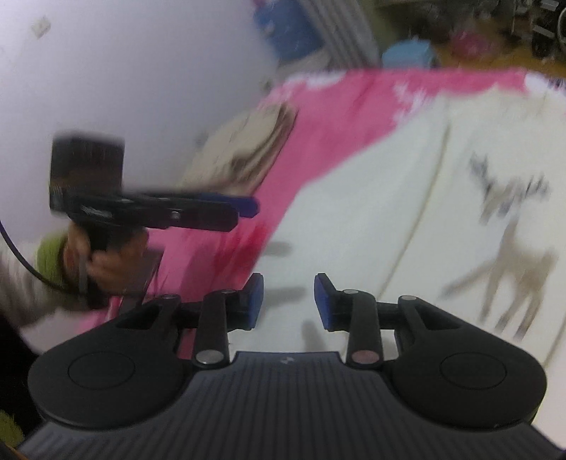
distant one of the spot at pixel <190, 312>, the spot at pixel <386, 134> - the spot at pixel <386, 134>
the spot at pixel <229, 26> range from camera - 1.061 meters
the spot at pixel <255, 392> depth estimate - 0.046 meters
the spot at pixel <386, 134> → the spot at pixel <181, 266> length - 0.362 meters
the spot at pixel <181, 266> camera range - 0.388 meters
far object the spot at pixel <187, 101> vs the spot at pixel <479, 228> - the spot at pixel <187, 101>
